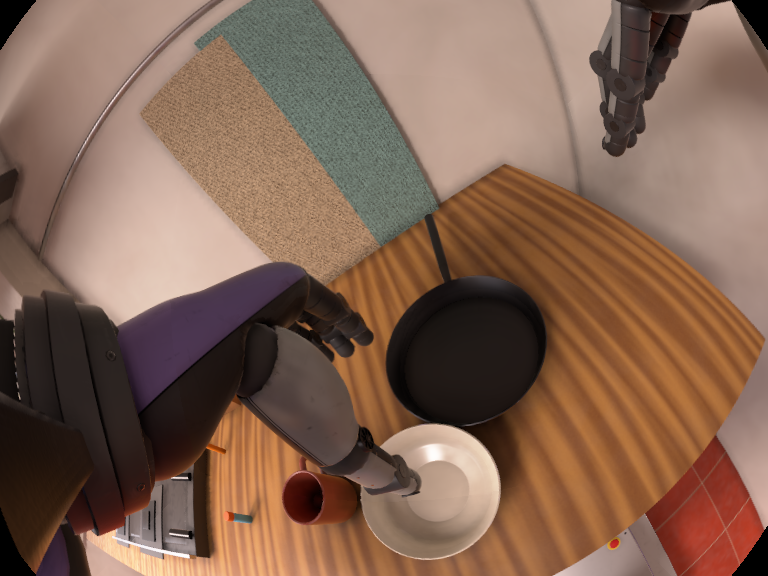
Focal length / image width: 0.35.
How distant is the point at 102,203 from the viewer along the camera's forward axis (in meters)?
0.423

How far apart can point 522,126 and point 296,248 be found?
76.8 cm

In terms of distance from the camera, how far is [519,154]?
0.719 metres

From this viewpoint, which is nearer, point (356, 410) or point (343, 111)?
point (356, 410)

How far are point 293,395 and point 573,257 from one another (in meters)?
0.515

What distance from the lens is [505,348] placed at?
1.293 ft

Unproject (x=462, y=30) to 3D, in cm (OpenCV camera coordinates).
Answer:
(20.3, -66.4, 45.6)

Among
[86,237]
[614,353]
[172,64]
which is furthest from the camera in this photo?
[86,237]

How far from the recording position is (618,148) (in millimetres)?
160

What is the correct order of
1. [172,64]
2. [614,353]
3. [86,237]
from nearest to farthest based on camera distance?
[614,353] → [172,64] → [86,237]

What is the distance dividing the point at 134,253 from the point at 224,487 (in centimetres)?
67.6

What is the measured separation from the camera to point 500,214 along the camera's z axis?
0.597m

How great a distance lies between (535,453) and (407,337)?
29.9cm

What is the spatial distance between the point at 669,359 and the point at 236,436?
0.911 metres

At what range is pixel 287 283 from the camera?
167 millimetres

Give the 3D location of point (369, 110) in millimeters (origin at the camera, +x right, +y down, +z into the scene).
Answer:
(-33, -408, 533)

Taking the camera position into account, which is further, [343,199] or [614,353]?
[343,199]

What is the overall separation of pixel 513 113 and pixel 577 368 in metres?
0.720

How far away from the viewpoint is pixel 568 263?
0.423m

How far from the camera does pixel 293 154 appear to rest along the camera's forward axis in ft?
1.791

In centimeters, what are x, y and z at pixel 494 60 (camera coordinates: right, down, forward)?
(30.5, -62.8, 52.1)

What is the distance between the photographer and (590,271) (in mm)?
388
